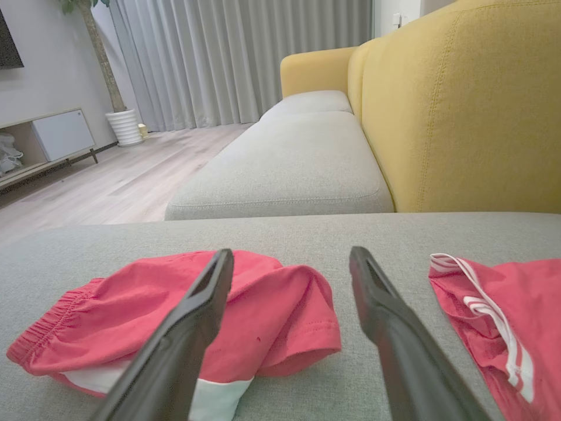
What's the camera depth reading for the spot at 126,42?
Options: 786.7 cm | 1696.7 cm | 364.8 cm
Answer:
364.8 cm
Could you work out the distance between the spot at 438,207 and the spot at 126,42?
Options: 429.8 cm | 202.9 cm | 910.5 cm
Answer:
429.8 cm
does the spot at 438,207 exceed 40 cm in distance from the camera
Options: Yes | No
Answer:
Yes
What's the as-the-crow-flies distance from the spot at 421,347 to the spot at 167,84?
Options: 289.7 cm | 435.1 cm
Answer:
435.1 cm
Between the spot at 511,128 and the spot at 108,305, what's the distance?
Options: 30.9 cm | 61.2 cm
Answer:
61.2 cm
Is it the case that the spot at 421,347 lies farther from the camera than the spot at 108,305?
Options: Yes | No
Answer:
No
